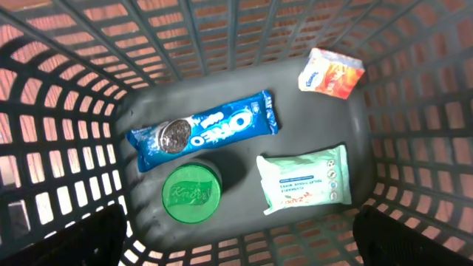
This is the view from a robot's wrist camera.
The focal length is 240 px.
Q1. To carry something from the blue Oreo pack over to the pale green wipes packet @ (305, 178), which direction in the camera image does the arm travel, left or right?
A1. right

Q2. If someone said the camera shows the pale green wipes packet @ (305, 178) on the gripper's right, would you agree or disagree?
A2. agree

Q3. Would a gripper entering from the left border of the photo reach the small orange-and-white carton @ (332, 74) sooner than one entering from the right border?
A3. no

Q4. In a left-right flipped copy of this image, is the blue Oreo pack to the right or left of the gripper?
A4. right

